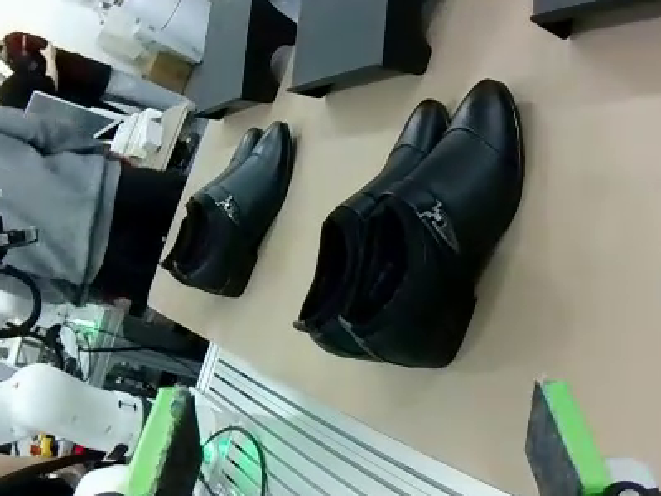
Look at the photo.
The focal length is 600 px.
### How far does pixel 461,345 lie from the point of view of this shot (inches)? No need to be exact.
20 inches

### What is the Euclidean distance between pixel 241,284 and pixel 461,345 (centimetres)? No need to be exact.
43 centimetres

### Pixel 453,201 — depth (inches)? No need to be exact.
19 inches

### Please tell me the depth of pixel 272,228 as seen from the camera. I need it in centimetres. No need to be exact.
85 centimetres

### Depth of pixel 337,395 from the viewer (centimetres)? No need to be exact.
62 centimetres

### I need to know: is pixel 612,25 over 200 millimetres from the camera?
yes

